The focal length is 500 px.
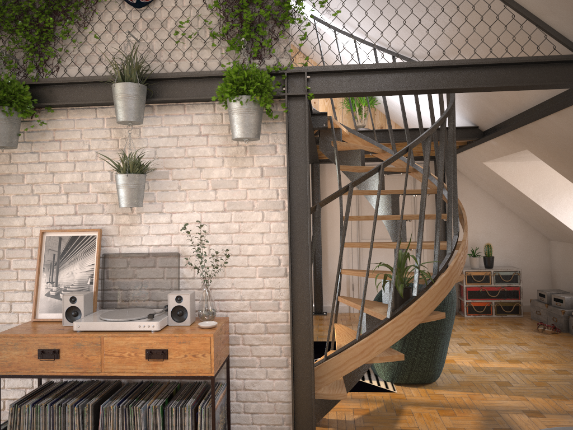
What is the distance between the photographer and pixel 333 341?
4.24 meters

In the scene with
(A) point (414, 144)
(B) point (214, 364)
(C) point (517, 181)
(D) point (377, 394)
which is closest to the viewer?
(B) point (214, 364)

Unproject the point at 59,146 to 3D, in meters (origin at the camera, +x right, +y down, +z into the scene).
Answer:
(-1.51, -0.32, 3.31)

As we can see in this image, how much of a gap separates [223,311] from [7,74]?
2031 mm

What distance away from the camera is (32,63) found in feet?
10.8

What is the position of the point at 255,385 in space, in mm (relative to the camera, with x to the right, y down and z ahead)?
(-198, 1218, 3154)

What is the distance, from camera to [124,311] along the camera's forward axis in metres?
3.06

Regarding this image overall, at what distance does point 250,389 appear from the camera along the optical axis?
3.16 meters

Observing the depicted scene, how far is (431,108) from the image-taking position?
469 cm

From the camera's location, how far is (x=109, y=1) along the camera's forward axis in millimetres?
3287

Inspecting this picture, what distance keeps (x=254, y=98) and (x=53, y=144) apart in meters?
1.43

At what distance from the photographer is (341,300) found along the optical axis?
13.8 ft

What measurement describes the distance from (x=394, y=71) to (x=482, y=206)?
5.23 metres

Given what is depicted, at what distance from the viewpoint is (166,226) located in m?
3.23

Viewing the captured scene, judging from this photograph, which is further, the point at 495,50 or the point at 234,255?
the point at 495,50

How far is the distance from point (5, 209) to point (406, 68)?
2.78 m

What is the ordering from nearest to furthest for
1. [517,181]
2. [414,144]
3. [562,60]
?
[562,60]
[414,144]
[517,181]

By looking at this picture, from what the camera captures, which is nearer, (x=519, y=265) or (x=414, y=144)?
(x=414, y=144)

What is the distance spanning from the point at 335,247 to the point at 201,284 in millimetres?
4830

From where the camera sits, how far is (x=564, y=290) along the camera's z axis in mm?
6873

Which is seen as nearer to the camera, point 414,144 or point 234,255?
point 234,255

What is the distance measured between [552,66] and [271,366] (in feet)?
8.33

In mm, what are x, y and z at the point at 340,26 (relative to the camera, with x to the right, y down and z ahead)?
(613, -1903, 5624)
